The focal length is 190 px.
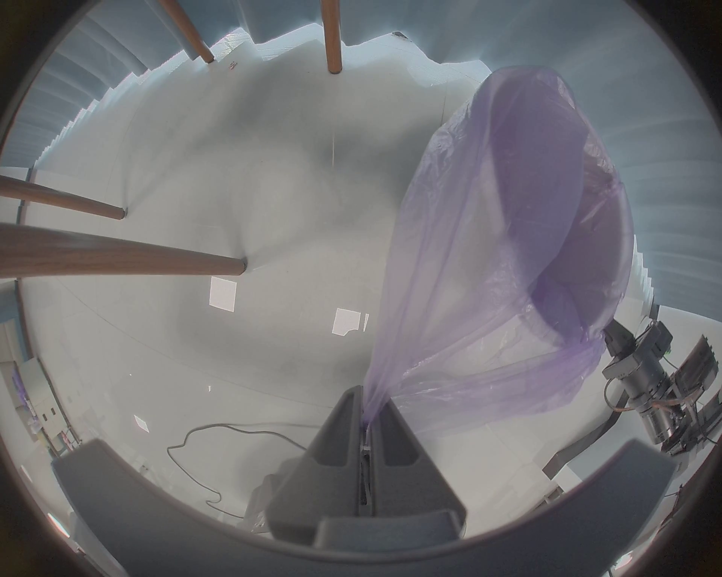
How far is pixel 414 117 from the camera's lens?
273 mm

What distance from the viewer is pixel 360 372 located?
1.118ft

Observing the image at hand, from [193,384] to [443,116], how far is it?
0.742 m

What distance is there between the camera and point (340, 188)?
0.289m

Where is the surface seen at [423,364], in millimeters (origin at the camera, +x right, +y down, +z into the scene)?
(109, 131, 315)

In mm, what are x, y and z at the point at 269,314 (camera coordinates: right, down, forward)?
(-155, 43, 311)

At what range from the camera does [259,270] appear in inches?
11.77

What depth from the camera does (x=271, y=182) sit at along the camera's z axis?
0.277m

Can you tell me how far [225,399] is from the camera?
0.324 metres

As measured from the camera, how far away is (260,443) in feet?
1.132

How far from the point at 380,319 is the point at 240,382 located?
0.300m

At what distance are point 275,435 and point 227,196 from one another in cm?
48.8

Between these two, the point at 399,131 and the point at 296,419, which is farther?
the point at 296,419

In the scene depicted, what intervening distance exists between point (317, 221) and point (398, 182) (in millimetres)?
146

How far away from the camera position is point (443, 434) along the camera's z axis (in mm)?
372

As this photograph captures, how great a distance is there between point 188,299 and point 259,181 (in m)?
0.251

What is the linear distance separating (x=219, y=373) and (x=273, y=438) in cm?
19.1

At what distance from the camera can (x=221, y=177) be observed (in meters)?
0.265

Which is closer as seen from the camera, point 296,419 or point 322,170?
point 322,170

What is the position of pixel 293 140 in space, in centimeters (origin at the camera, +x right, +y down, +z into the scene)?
(-11.3, -24.9, 26.7)

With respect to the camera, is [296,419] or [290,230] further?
[296,419]
